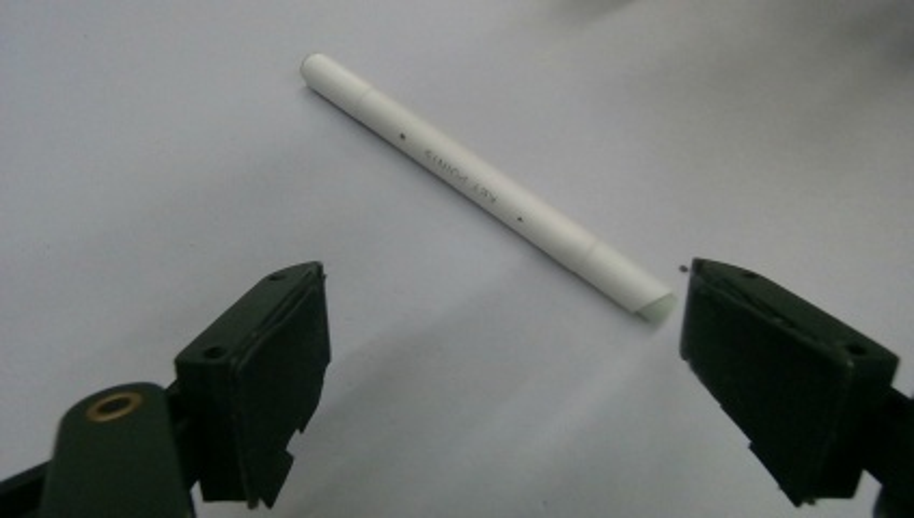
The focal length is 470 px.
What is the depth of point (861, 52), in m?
0.221
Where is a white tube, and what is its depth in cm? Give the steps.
Position in the image: (537, 221)
Edge pixels: (305, 58), (667, 312)
Size in pixels = sqrt((667 - 305)**2 + (312 - 58)**2) = 442 px
True size ~ 14.5 cm
Distance = focal length * true size / size in pixels = 470 * 14.5 / 442 = 15.4 cm
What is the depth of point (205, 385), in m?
0.062
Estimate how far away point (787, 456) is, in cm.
7.0
